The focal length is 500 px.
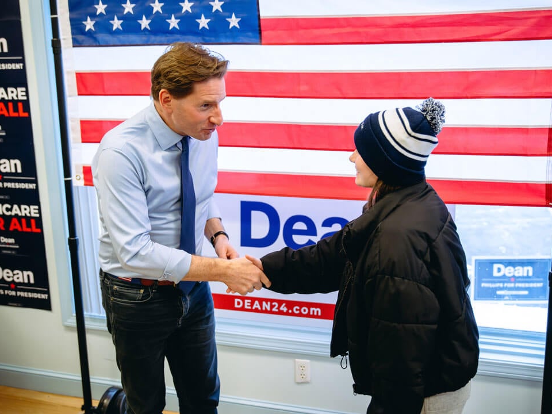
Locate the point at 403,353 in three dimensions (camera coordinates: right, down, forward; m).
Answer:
(0.32, 0.37, 1.25)

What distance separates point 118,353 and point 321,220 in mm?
1011

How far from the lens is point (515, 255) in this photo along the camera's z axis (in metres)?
2.18

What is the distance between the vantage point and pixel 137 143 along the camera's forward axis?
5.14ft

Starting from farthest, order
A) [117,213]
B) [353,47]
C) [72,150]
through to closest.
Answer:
1. [72,150]
2. [353,47]
3. [117,213]

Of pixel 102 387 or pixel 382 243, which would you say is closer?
pixel 382 243

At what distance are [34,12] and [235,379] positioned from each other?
1.99 metres

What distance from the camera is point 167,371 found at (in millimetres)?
2568

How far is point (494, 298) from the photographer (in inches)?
88.6

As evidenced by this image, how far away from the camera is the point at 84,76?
2.30 meters

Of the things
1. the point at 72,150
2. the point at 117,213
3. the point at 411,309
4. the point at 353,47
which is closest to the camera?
the point at 411,309

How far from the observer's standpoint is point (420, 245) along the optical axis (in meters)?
1.28

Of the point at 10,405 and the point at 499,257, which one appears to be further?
the point at 10,405

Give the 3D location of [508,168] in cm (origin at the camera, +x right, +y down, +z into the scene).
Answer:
(92, -15, 198)

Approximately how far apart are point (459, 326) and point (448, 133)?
0.94 metres

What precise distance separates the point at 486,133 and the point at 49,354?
8.11 feet

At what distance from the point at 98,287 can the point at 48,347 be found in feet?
1.67

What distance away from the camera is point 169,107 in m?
1.58

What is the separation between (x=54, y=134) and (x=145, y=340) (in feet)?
4.19

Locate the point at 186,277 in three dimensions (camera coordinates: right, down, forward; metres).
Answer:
(-0.29, 0.23, 1.63)

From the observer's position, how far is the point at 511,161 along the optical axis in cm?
198

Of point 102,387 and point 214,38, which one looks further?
point 102,387

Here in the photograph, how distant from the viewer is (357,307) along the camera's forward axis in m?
1.38
